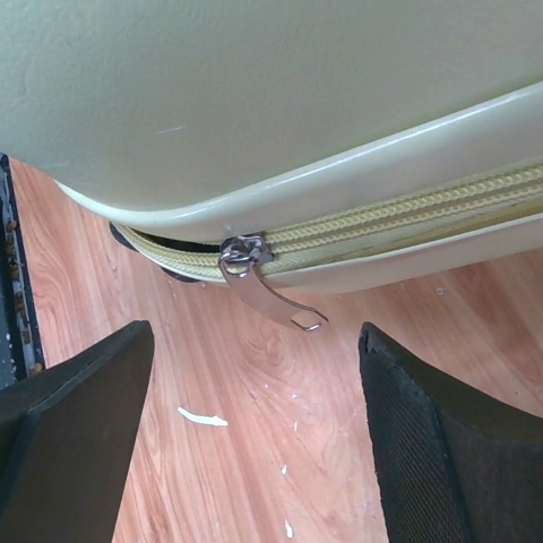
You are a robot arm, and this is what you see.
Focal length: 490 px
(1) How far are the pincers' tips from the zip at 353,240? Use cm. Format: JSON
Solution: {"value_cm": 5.6}
